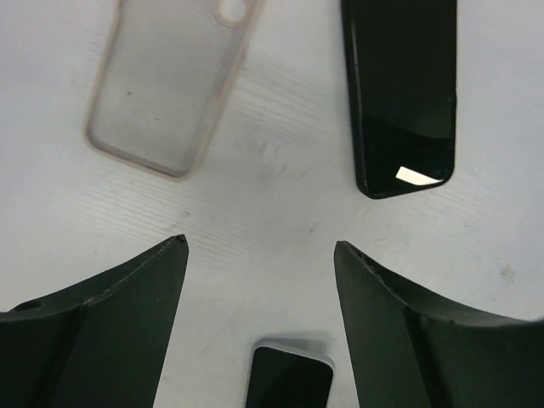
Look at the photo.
The camera is separated from point (221, 257) by 26.1 cm.
The camera is separated from point (254, 36) by 21.6 cm.
The camera is separated from point (297, 203) by 25.5 cm.
